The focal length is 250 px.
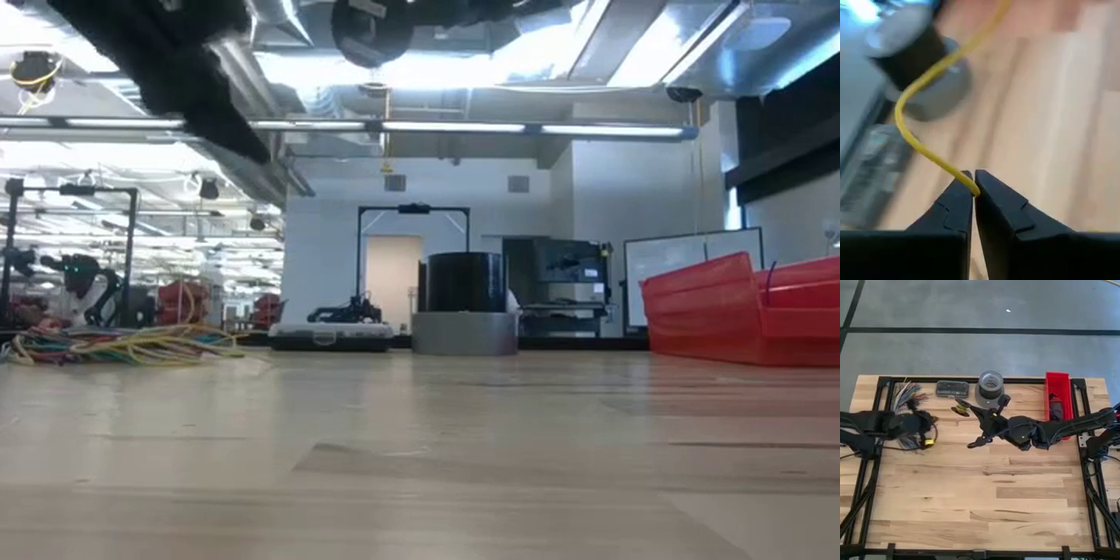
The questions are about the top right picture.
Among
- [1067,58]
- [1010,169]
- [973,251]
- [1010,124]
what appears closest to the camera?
[973,251]

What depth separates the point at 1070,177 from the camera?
0.947 ft

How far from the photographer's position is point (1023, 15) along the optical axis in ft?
1.50

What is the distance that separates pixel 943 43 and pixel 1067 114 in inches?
7.61

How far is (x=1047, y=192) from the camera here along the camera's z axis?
0.29m

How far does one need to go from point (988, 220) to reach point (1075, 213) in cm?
21.4

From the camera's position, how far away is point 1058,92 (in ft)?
1.15

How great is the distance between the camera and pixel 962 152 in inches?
13.69

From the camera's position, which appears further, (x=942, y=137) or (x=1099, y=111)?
(x=942, y=137)

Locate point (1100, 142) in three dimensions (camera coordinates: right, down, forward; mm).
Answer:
(132, 2, 300)

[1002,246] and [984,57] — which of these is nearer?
[1002,246]

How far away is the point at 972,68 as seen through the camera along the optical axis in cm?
42.7

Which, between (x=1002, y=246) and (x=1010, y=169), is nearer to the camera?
(x=1002, y=246)

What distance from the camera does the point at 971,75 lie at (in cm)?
40.2

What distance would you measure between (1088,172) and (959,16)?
40.5 cm

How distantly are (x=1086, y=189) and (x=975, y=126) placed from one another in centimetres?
16.1

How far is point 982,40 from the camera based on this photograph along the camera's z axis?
45.7cm

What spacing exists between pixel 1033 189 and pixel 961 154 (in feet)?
0.35

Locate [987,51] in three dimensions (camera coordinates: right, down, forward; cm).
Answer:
(1.1, -15.1, 43.7)

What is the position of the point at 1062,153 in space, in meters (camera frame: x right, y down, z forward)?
(0.094, 0.016, 0.305)

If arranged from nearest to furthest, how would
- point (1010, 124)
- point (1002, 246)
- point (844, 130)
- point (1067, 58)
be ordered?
1. point (1002, 246)
2. point (1010, 124)
3. point (1067, 58)
4. point (844, 130)

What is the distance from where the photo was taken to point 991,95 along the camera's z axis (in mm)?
384

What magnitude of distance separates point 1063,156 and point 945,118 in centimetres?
17.9
